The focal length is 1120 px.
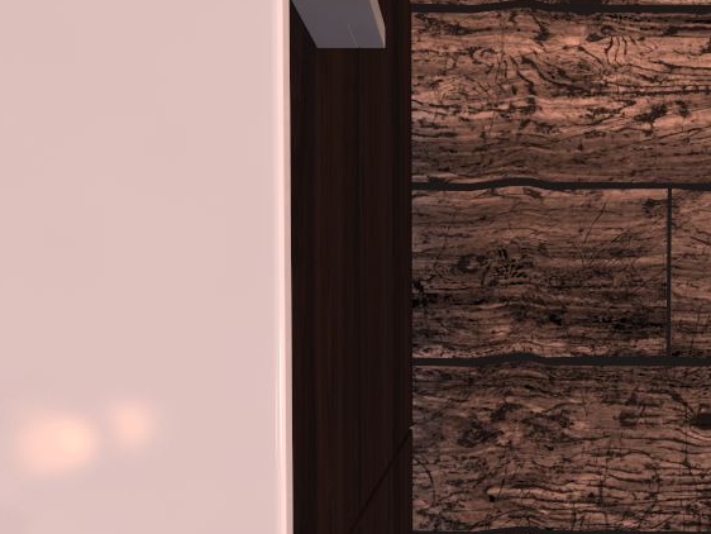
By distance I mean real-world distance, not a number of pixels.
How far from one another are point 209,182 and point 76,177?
3 cm

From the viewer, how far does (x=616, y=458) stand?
1201mm

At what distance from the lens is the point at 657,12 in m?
1.23

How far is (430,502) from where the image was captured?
1220 mm

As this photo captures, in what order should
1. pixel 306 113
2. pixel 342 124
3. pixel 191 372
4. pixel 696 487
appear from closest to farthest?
pixel 191 372
pixel 306 113
pixel 342 124
pixel 696 487

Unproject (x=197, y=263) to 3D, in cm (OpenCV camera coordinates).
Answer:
(-4, 0, 30)

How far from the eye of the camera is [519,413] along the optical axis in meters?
1.21

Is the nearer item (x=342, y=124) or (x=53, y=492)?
(x=53, y=492)

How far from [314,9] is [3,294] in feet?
0.40

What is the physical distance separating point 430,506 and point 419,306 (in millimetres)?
221

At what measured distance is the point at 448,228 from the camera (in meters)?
1.23

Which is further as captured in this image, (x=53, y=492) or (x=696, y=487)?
(x=696, y=487)

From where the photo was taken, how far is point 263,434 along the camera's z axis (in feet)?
0.97

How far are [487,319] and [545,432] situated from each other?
5.5 inches

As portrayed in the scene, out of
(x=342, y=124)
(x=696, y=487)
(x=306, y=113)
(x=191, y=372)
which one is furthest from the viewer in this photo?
(x=696, y=487)

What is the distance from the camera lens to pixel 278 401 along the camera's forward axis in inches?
11.7

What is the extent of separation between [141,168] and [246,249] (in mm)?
35

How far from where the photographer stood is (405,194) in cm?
91

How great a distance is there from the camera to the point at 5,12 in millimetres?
311

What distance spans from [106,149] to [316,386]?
0.37 feet

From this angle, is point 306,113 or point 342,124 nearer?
point 306,113

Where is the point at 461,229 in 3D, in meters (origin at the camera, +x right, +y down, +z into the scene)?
(0.12, -0.04, 1.23)

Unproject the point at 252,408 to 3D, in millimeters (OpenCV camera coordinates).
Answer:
(-27, 37, 297)
